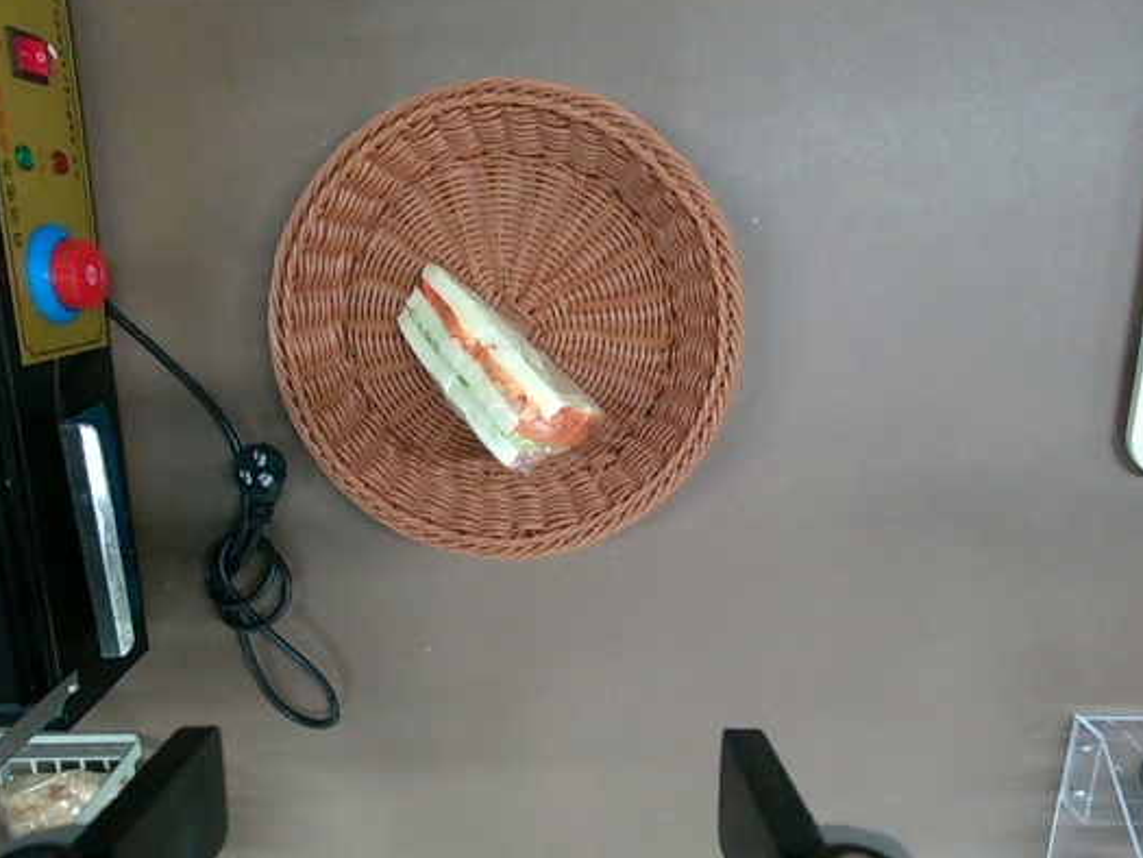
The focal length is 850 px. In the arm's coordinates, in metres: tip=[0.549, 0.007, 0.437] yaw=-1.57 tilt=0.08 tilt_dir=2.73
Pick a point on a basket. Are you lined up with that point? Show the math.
Basket: at (532, 188)
Going straight down, the gripper lands at: (533, 432)
Gap right in the picture ≈ -0.002 m
Gap up in the picture ≈ 0.137 m
Picture right, in the arm's axes = (cos(yaw), sin(yaw)) = (cos(-1.57), sin(-1.57)) = (0.001, -1.000)
Picture up, in the arm's axes = (-sin(yaw), cos(yaw)) = (1.000, 0.001)
Move = gap right × picture right + gap up × picture up = -0.002 × (0.001, -1.000) + 0.137 × (1.000, 0.001) = (0.137, 0.002) m
Target = tip + move = (0.549, 0.007) + (0.137, 0.002) = (0.686, 0.009) m
Distance to move = √(0.137² + 0.002²) = 0.137 m
Lined up (within 0.02 m)? 0.137 ≥ 0.02, so no
